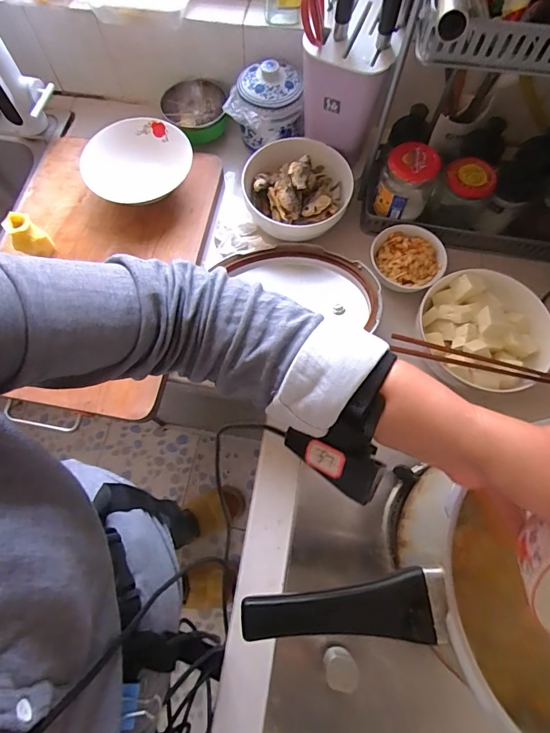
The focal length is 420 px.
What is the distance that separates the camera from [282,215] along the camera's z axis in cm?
63.1

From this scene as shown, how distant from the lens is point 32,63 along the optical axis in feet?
2.432

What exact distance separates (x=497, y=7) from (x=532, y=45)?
0.233ft

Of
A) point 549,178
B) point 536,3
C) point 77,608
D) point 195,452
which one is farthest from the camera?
point 195,452

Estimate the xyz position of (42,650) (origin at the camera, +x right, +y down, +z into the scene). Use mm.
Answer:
(-127, 153, 240)

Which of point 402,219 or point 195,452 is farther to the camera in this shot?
point 195,452

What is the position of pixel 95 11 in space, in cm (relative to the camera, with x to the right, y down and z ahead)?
(-29.3, -57.8, 62.2)

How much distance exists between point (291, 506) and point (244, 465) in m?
0.775

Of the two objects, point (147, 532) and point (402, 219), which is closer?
point (147, 532)

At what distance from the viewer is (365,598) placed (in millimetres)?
338

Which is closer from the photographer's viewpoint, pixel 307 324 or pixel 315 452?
pixel 307 324

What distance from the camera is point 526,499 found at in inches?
10.01

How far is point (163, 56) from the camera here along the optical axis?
675 mm

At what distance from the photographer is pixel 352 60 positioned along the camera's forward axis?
49.1 centimetres

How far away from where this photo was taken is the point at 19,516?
0.228m

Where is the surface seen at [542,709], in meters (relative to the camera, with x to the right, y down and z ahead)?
(0.224, 0.285, 0.392)

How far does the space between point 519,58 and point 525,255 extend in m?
0.328

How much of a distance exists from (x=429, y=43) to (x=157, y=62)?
51.2cm

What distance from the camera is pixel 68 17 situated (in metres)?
0.646

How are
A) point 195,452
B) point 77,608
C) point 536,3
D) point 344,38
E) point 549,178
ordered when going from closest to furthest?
1. point 77,608
2. point 536,3
3. point 344,38
4. point 549,178
5. point 195,452

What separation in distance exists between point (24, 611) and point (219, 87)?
82.7cm

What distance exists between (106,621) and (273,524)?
0.274m

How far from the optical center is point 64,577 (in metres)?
0.248
